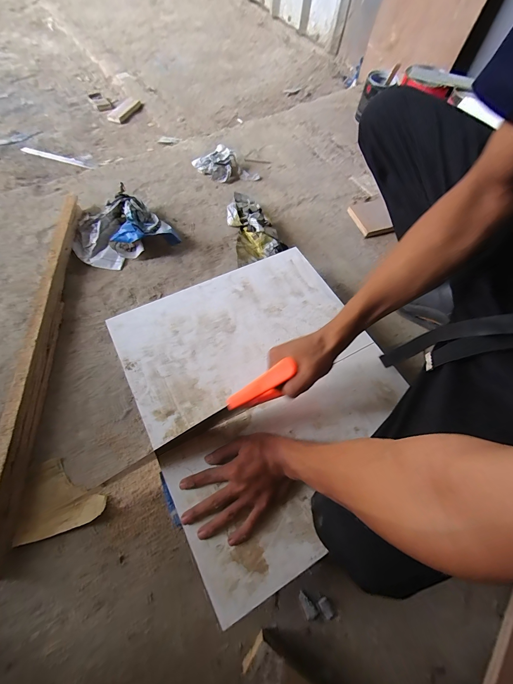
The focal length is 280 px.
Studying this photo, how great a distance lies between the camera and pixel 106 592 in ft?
1.370

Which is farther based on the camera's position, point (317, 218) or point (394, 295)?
point (317, 218)

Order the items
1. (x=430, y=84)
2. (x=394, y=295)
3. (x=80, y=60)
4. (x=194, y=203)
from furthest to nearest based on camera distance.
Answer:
(x=80, y=60) → (x=430, y=84) → (x=194, y=203) → (x=394, y=295)

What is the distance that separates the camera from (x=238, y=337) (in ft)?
1.732

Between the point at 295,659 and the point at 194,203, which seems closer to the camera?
the point at 295,659

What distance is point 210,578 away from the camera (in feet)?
1.183

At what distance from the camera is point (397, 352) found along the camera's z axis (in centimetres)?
48.2

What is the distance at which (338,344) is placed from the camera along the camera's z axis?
36.0 centimetres

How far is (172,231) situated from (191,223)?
0.104 m

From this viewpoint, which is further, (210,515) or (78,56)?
(78,56)

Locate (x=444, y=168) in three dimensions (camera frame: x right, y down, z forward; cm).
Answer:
(32.0, -29.5, 48.3)

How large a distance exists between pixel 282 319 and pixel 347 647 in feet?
1.673

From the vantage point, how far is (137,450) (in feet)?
1.673

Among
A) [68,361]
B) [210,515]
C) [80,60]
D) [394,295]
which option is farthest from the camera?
[80,60]

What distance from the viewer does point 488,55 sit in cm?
97.3

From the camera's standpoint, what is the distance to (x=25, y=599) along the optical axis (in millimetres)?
410

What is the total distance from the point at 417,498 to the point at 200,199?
0.862 meters

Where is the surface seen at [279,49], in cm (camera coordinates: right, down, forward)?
(11.7, -151.5, 146.9)

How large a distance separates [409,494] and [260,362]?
33.5cm

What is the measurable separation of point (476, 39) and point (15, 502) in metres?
1.784

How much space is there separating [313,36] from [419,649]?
7.730 feet

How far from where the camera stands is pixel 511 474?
14.4cm

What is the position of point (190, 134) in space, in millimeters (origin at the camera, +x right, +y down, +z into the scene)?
(-236, -738, 1009)
